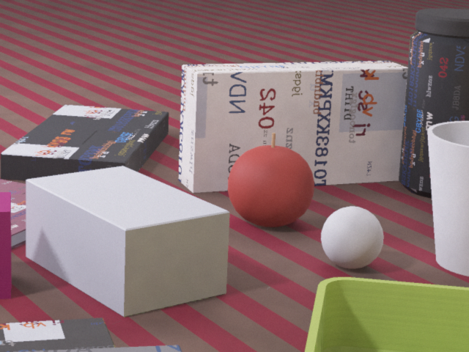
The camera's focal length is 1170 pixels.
### How much distance separates the camera from the ball @ (352, 237)?
73.1 cm

### Tell me which of the surface at (47, 142) and the surface at (452, 268) sits nearer to the lens.
The surface at (452, 268)

### distance the ball @ (352, 237) and the box @ (303, 114)
21.0 cm

### How far away does the box @ (303, 114) sit from the point where this was shot?
92.1 cm

### Does the surface at (450, 188) appear closer to the camera than the surface at (226, 78) in this picture? Answer yes or no.
Yes

